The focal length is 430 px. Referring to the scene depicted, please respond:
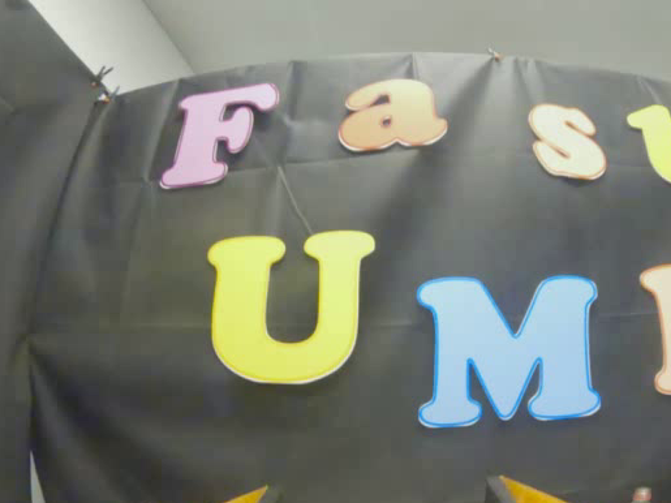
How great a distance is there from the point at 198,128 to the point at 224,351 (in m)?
0.577

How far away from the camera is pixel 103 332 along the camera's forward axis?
79.7 centimetres

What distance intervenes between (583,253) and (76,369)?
1097 millimetres

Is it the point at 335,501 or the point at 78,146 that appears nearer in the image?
the point at 335,501

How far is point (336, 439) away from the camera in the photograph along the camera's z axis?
2.149 feet

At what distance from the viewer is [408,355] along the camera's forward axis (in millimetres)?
687

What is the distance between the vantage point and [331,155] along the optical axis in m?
0.874

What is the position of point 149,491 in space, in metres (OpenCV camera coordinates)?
(-0.425, 0.569, 0.699)

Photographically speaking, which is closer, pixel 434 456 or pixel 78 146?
pixel 434 456

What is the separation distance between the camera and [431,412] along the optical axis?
2.093 feet

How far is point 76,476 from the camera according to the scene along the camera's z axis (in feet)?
2.353

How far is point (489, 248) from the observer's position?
72.5 centimetres

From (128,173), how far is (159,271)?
29.9 cm

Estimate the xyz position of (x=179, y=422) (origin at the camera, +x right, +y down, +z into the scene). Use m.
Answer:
(-0.323, 0.377, 0.730)

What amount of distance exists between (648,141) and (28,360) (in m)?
1.584

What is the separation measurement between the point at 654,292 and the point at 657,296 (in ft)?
0.035

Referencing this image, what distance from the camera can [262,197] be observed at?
33.81 inches

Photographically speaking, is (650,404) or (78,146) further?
(78,146)

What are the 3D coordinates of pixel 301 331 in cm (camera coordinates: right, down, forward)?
(-6.5, 16.9, 76.6)

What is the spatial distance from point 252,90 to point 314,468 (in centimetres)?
93.2

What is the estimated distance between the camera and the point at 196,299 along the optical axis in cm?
80.3
